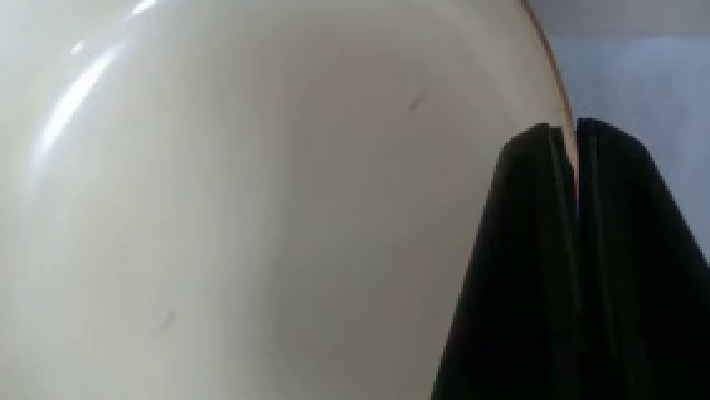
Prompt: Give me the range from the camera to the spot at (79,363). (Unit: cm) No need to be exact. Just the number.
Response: 19

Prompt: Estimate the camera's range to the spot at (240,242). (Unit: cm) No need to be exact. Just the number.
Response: 19

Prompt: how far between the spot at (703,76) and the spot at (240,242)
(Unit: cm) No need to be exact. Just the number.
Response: 60

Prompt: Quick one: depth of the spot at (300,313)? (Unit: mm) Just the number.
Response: 180

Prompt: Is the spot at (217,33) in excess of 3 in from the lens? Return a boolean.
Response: true

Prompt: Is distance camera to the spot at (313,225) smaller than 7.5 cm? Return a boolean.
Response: false

